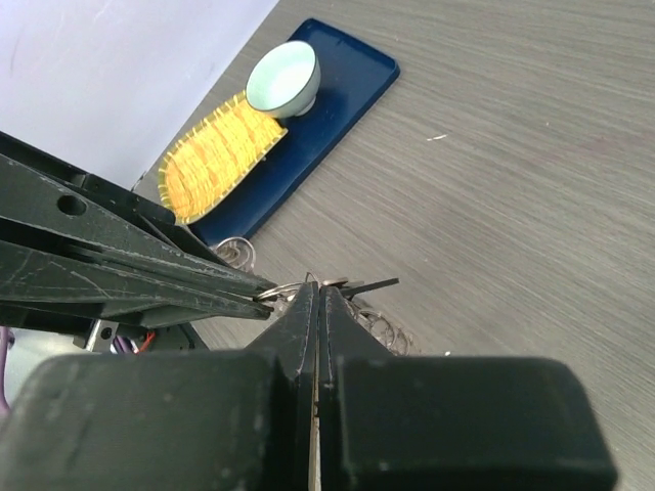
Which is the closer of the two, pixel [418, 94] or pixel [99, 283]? pixel [99, 283]
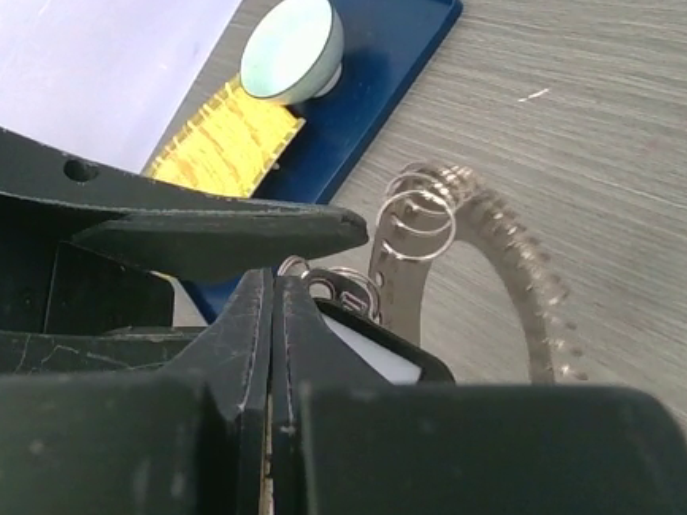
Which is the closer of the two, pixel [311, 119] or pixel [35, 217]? pixel [35, 217]
